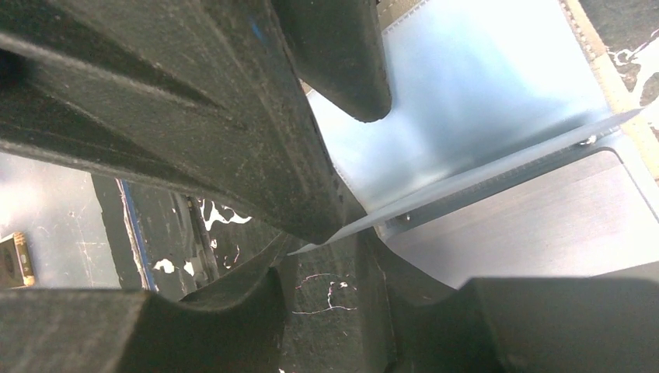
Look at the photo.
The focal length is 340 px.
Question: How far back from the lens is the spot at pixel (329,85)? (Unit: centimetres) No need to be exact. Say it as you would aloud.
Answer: twelve centimetres

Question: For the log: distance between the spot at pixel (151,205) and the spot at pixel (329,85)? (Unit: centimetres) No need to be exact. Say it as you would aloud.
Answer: twenty-three centimetres

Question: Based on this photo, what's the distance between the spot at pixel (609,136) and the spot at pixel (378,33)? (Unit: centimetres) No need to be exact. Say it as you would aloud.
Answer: eight centimetres

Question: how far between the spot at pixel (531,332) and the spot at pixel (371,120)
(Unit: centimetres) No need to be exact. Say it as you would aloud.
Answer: ten centimetres

